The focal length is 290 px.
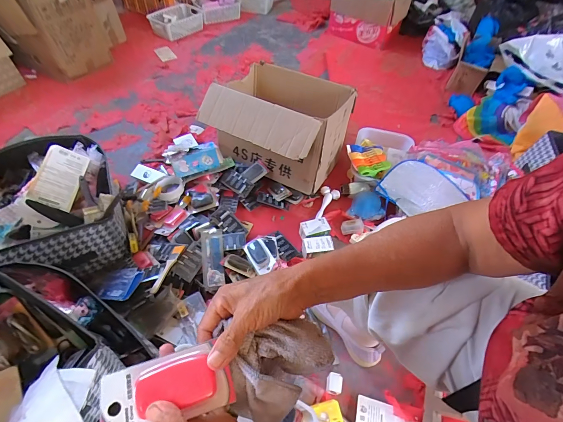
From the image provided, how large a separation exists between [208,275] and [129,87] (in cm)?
106.9

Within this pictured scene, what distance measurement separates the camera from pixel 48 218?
67.8 centimetres

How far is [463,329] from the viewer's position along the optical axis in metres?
0.341

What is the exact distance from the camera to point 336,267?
11.95 inches

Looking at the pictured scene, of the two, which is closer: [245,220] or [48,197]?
[48,197]

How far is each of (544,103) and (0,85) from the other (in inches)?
88.42

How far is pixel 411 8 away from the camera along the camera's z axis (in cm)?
201.7

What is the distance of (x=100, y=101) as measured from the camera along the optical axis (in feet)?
4.174

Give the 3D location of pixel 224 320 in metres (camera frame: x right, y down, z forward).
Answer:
(-0.058, 0.111, 0.296)

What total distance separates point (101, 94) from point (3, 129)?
381mm

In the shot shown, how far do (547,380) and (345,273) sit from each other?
163mm

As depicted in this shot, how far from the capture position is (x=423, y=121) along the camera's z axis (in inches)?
51.84

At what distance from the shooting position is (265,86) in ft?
3.582

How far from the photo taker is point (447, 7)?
206.7cm

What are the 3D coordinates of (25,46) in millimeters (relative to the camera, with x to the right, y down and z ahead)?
(-1061, -682, 1219)

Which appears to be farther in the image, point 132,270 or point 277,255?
point 277,255

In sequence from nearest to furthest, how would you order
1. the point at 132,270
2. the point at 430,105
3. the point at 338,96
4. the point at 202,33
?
the point at 132,270 → the point at 338,96 → the point at 430,105 → the point at 202,33

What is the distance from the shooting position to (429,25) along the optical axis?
5.502 feet

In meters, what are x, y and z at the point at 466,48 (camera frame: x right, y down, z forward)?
(0.959, -0.843, 1.524)

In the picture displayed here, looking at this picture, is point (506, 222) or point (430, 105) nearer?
point (506, 222)

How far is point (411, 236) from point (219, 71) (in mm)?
1386

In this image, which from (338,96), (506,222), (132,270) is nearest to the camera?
(506,222)

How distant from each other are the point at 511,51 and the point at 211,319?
1.779m
